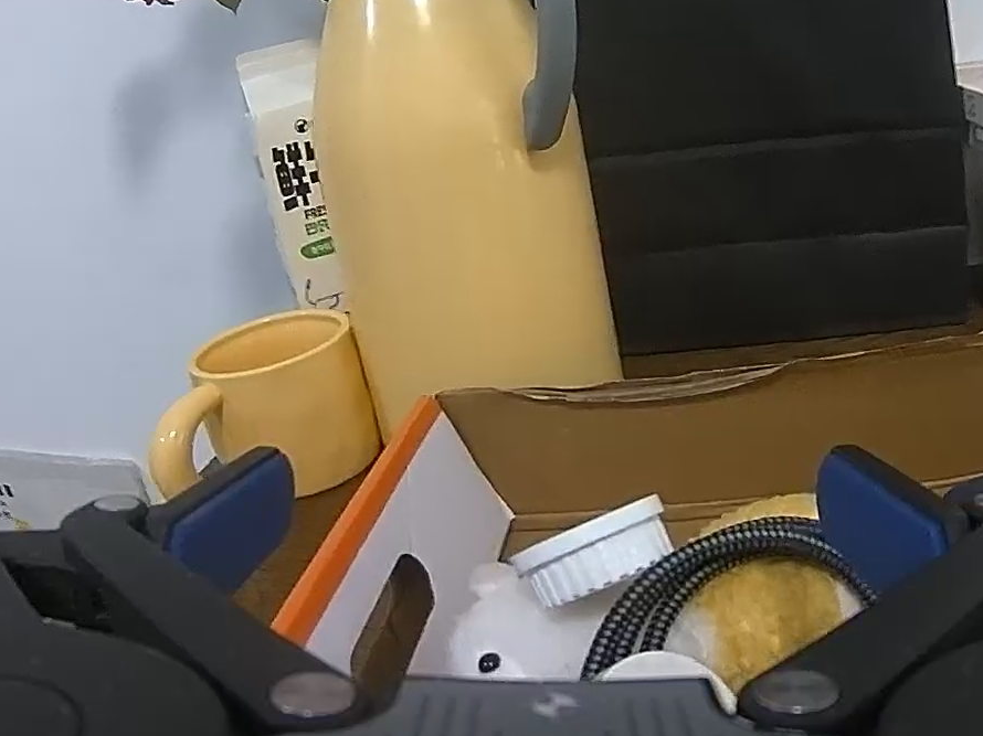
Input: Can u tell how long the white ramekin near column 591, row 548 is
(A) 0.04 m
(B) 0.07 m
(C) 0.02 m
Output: (A)
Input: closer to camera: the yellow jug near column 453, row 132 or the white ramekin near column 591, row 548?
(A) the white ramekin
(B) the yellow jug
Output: (A)
